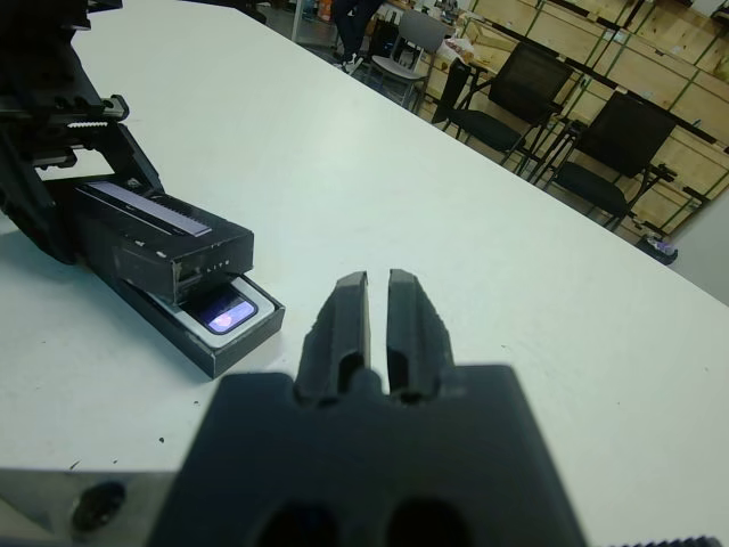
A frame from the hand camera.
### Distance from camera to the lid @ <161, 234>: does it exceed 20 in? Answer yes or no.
no

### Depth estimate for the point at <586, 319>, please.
~13 in

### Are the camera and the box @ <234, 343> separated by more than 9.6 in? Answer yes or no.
no

